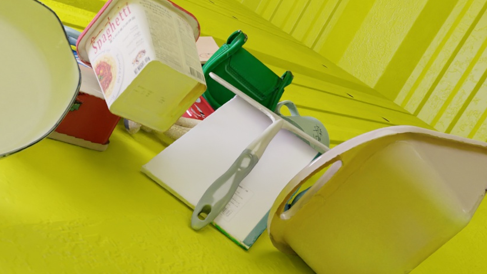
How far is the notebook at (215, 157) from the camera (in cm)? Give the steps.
Endpoints: (150, 159), (257, 239)
Real span ≈ 16.3 cm
Span in pixels = √((257 − 150)² + (239 − 159)²) = 134 px
Focal length ≈ 540 px
Depth = focal length × real span / span in pixels = 540 × 16.3 / 134 = 65.7 cm
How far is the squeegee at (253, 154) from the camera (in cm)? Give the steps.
Endpoints: (210, 72), (209, 223)
Real span ≈ 17.7 cm
Span in pixels = √((210 − 209)² + (223 − 72)²) = 151 px
Depth = focal length × real span / span in pixels = 540 × 17.7 / 151 = 63.3 cm
